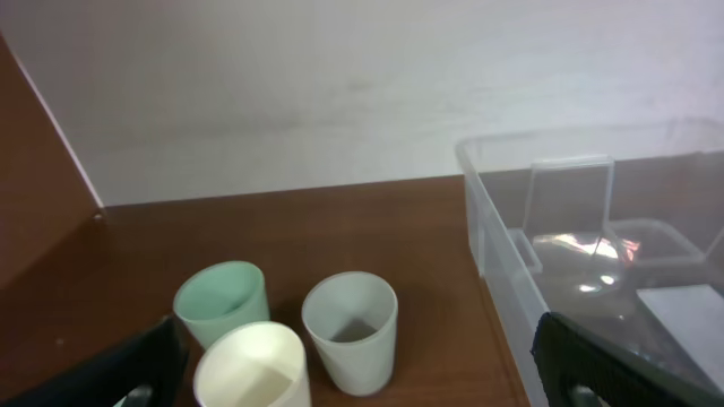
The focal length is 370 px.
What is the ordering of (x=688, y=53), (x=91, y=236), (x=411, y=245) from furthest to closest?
(x=91, y=236) → (x=688, y=53) → (x=411, y=245)

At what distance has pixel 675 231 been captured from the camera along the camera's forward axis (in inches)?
17.32

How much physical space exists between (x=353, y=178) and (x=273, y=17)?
28.5cm

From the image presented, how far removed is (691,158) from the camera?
41.2 cm

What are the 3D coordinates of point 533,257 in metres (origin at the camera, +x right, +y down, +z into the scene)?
(0.204, 0.063, 0.436)

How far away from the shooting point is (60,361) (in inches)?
15.44

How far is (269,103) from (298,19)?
0.137 meters

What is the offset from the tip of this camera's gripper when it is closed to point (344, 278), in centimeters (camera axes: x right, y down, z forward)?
(-1.5, 3.2, 23.1)

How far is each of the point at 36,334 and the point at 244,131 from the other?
390mm

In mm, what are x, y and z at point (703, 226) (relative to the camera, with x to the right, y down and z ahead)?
(381, 25, 406)

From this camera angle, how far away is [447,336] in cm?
36.1

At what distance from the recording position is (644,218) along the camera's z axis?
457 millimetres

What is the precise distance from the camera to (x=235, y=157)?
65.6 centimetres

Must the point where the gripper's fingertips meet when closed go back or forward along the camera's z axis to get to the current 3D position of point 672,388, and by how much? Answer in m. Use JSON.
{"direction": "back", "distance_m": 0.037}

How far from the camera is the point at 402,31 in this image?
0.545m

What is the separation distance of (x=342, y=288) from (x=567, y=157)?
0.987ft

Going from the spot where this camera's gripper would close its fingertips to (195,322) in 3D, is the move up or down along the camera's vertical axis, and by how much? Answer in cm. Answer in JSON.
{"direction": "down", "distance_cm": 6.3}

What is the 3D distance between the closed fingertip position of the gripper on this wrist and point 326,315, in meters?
0.244

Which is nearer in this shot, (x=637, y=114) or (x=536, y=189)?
(x=536, y=189)

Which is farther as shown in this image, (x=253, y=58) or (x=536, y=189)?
(x=253, y=58)

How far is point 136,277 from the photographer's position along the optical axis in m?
0.504

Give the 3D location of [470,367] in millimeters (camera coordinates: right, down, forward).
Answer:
(97, 147, 328)

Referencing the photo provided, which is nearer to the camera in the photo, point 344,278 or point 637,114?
point 344,278

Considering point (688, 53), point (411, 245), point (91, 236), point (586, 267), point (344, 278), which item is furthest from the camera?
point (91, 236)

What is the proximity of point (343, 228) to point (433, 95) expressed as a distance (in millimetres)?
258

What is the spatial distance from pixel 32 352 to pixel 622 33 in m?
0.867

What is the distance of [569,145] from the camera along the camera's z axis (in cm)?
41.5
